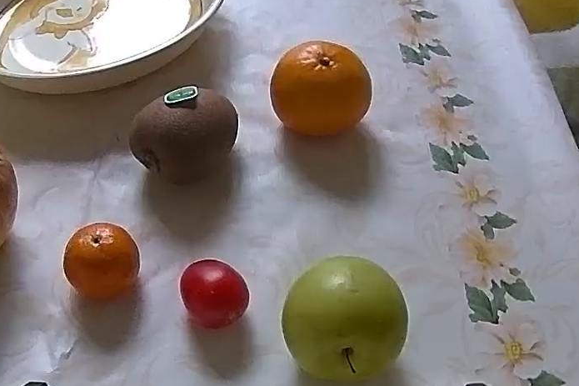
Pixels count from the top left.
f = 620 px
Query: hey, in this photo is the kiwi on the left or right side of the cream plate at (90, 9)?
Result: right
Query: To reach the kiwi, which vertical direction in the picture must the cream plate at (90, 9) travel?
Result: down
Query: Is the kiwi under 0.1 m wide? True or false?
Result: True
